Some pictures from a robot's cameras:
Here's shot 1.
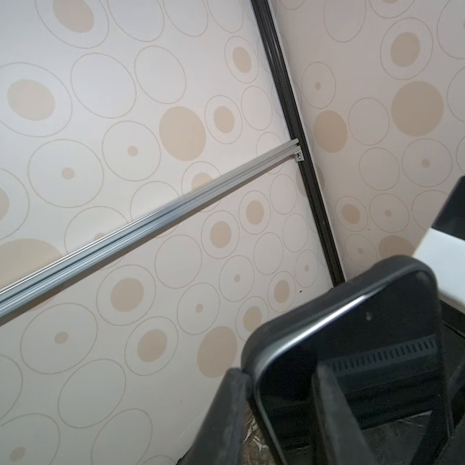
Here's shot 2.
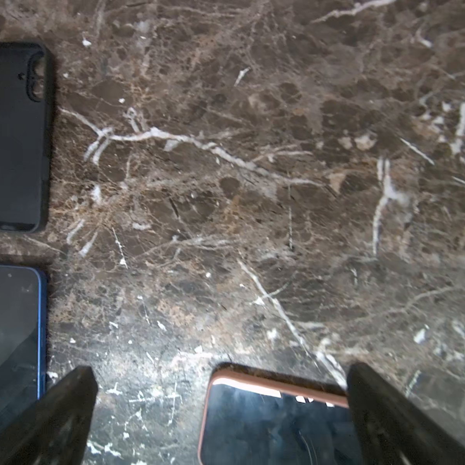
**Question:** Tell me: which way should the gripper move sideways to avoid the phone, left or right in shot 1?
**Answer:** left

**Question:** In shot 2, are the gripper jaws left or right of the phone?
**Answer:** right

